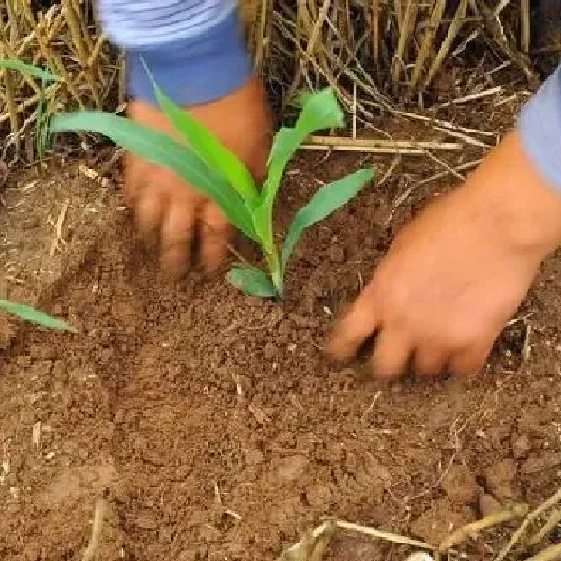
**How far does the camera sit from the young corn plant located at x=234, y=177?
Options: 0.59 meters | 1.16 meters**
1.16 meters

**What's the camera depth reading for the spot at x=40, y=91?
Options: 3.21 meters | 0.94 meters | 2.13 meters | 1.41 meters**
1.41 meters

**Length of the straight line joining the spot at x=425, y=14 and the young corn plant located at x=234, y=177?
Options: 0.53 meters | 0.34 meters**
0.34 meters

**Camera distance of the spot at x=357, y=356?
Options: 0.55 meters | 0.37 meters | 1.26 meters | 0.83 meters**
1.26 meters

**Let me know the depth of the spot at x=425, y=14.
Options: 1.42 meters | 0.92 meters | 3.39 meters | 2.19 meters**
1.42 meters

**In the actual world, the spot at x=500, y=360 is how far from the spot at x=40, y=91?
Options: 0.44 meters | 0.79 meters | 0.24 meters**
0.44 meters

**is the spot at x=500, y=360 further away than 2.1 meters from cam
Options: No | Yes**
No

